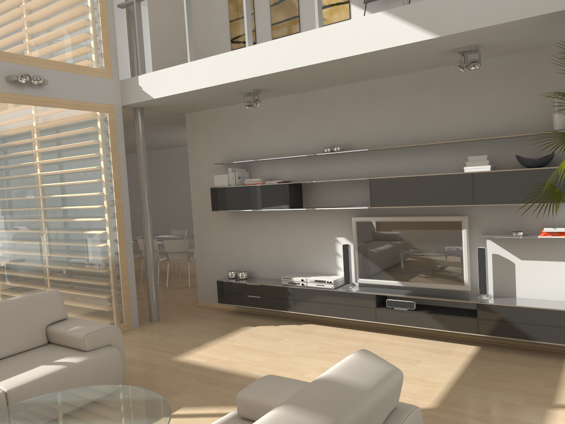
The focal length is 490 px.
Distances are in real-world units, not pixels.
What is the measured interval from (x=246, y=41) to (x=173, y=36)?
2445 millimetres

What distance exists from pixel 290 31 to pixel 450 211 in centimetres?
277

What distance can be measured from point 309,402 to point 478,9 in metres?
3.08

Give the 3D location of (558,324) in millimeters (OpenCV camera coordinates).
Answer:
(2340, 951, 4146)

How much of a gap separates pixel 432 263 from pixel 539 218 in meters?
1.06

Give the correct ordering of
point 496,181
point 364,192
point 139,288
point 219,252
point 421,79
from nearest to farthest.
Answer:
point 496,181
point 421,79
point 364,192
point 219,252
point 139,288

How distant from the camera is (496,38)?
387 centimetres

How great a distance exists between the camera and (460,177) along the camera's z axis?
450cm

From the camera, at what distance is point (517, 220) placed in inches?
178

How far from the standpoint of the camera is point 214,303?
680cm

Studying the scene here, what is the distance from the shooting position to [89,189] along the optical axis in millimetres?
5506

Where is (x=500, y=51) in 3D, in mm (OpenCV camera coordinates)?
(1921, -1411, 4307)

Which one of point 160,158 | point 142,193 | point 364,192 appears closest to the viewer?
point 364,192

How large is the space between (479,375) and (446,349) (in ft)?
2.08

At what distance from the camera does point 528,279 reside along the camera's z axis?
14.8 feet

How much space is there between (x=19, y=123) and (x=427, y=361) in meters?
4.53

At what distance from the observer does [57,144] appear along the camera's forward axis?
17.1ft

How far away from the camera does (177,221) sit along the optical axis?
41.0 feet

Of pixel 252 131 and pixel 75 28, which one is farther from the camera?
pixel 252 131

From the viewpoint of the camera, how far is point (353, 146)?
541 centimetres

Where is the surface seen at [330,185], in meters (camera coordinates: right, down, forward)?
(0.55, -0.31, 5.61)

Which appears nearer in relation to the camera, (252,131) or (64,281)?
(64,281)
